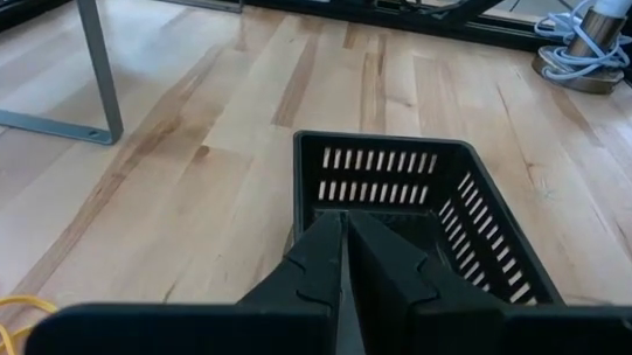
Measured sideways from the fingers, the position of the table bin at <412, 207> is 5.7 cm right.
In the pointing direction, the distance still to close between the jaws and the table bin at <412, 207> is 12.8 cm.
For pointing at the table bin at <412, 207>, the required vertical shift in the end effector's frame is down.
